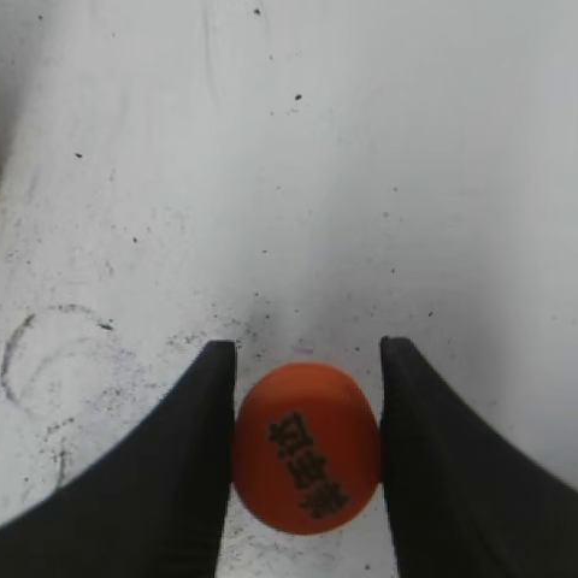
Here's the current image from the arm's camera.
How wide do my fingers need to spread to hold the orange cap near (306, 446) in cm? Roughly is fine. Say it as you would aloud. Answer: Three centimetres.
